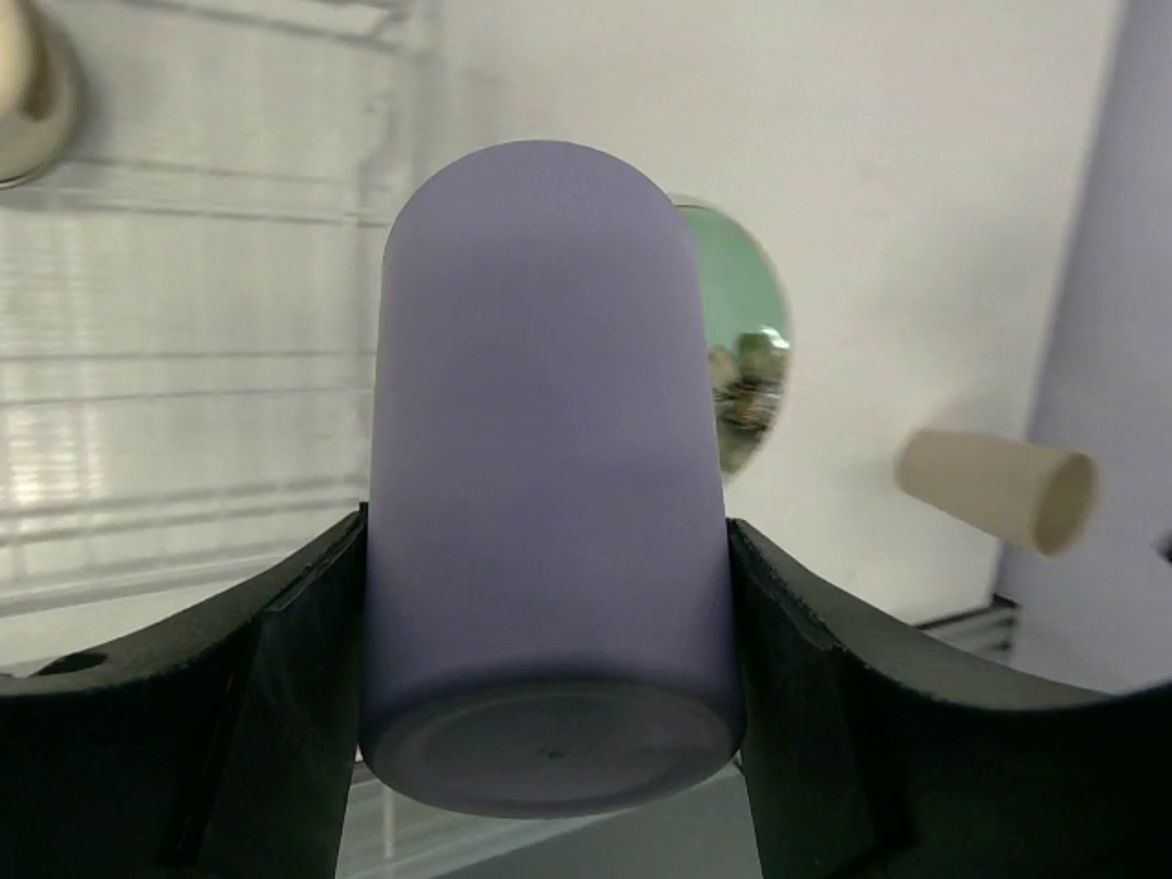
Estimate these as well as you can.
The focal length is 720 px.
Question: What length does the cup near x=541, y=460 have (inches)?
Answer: Approximately 5 inches.

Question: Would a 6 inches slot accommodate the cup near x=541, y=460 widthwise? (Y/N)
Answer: Y

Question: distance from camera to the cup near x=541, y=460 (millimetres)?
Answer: It's 110 millimetres away.

